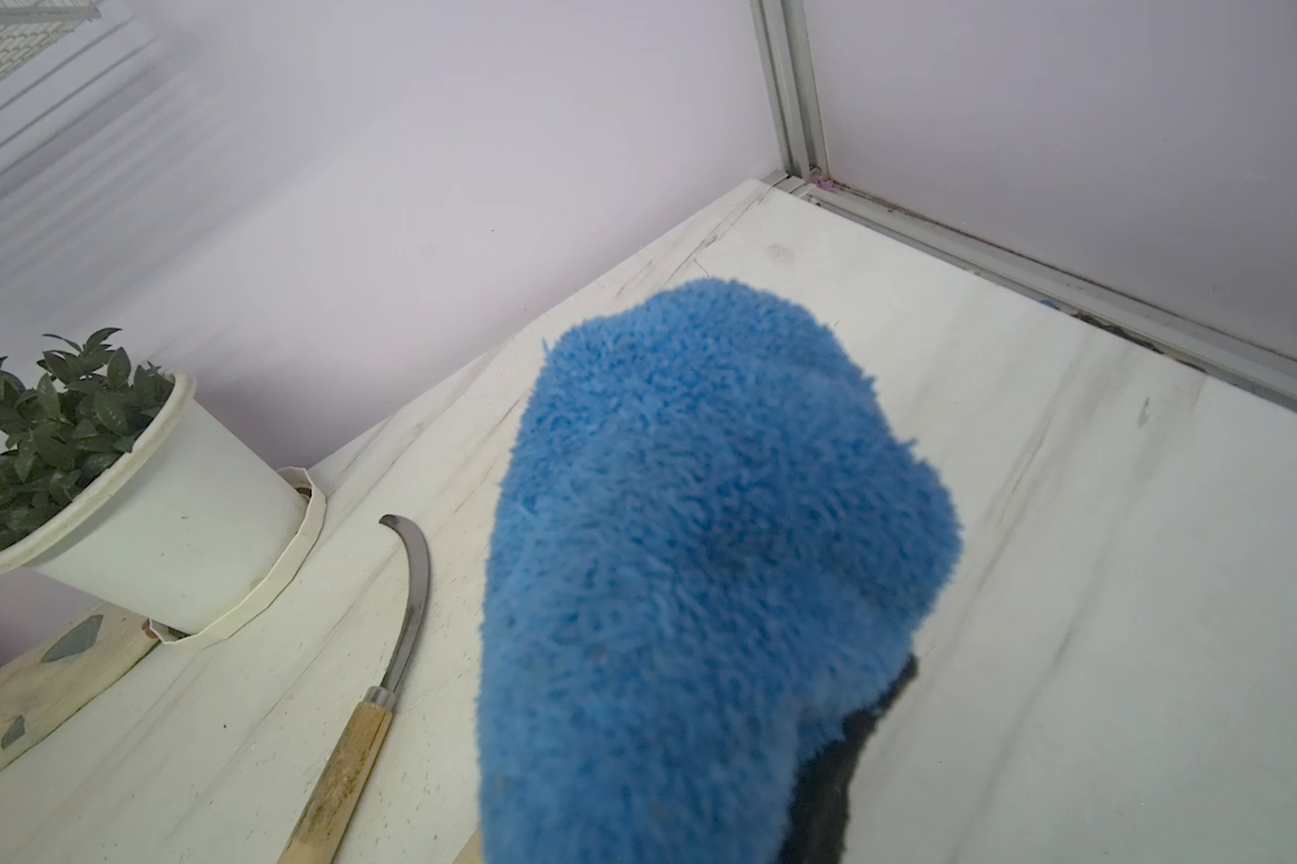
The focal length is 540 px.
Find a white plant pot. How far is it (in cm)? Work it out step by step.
Position in the image: (170, 536)
Endpoints: (92, 481), (219, 615)
Span in the image = √((219 − 92)² + (615 − 481)²) = 185 px
Actual span ≈ 12.7 cm
Distance = focal length × actual span ÷ span in the image = 540 × 12.7 ÷ 185 = 37.1 cm
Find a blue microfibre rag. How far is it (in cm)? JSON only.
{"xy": [728, 540], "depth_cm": 6.1}
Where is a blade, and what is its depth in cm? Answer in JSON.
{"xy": [395, 523], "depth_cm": 42.5}
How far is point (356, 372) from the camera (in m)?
0.535
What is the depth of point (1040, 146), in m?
0.331
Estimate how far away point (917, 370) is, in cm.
30.7
